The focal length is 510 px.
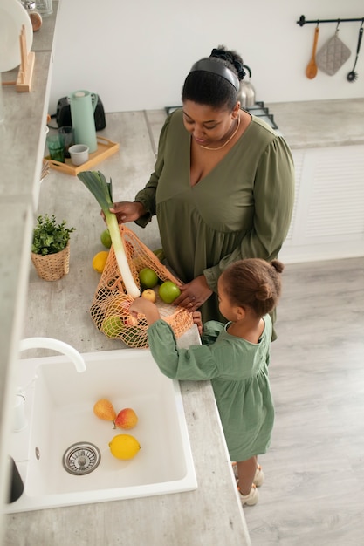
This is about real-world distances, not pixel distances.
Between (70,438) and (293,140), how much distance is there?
6.43 feet

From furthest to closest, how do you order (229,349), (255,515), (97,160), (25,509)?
(97,160)
(255,515)
(229,349)
(25,509)

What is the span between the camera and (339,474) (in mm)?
2227

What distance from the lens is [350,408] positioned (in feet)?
8.18

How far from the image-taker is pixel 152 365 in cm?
154

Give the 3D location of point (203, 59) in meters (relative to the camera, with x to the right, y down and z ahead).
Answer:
(0.06, -0.57, 1.36)

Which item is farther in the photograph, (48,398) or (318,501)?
(318,501)

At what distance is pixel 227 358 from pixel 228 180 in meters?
0.53

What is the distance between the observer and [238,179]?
4.92ft

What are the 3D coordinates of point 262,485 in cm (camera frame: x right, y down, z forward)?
(35, 92, 219)

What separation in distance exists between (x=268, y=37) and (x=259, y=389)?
2.14 meters

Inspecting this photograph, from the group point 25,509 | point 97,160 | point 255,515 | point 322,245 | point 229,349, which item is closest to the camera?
point 25,509

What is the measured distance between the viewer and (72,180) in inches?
92.4

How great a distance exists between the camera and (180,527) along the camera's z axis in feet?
3.64

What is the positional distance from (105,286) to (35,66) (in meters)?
0.69

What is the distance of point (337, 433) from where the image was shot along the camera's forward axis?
7.82ft

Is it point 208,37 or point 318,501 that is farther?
point 208,37

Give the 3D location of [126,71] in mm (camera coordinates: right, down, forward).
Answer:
(-314, -1134, 2838)

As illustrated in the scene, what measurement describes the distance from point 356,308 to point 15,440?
7.62 ft

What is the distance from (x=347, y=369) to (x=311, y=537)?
36.8 inches

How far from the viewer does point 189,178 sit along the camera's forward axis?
158 cm

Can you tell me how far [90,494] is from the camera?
1.16 metres

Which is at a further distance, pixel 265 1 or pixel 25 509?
pixel 265 1
